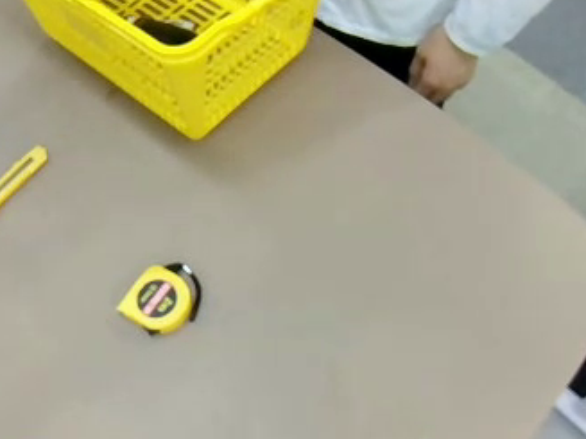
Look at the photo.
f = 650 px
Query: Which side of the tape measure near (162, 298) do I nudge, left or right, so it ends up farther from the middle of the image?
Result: right
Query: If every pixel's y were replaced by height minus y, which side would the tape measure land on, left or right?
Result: left
